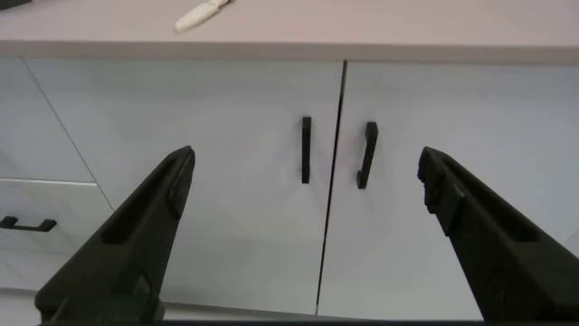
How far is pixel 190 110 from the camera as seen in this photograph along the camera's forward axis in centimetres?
37.0

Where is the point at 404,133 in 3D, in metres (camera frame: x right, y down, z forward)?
(0.147, -0.040, 0.366)

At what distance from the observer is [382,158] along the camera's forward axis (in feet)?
1.306

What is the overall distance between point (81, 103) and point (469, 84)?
470 millimetres

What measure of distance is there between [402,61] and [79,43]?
1.125 ft

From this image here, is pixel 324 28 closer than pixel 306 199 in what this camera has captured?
Yes

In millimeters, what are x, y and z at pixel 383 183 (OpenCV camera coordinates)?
(140, 27, 429)

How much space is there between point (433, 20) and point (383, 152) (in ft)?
0.552

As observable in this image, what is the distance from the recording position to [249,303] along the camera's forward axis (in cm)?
77.8

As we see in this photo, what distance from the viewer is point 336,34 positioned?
1.009 feet

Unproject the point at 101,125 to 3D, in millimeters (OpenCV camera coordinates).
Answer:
(-255, -55, 401)

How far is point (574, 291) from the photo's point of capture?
61 millimetres

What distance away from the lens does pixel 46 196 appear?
528 mm

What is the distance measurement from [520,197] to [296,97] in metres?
0.367

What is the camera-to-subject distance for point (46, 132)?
420 mm

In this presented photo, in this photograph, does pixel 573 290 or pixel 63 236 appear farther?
pixel 63 236

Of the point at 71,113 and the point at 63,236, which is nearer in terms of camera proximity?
the point at 71,113

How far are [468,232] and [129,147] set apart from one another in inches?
17.34

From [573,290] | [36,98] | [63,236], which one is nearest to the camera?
[573,290]

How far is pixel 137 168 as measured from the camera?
1.490 feet

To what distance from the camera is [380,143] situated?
0.380 metres

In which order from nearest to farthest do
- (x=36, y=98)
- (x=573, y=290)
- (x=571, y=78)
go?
(x=573, y=290), (x=571, y=78), (x=36, y=98)

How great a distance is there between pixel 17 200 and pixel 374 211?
0.655 metres
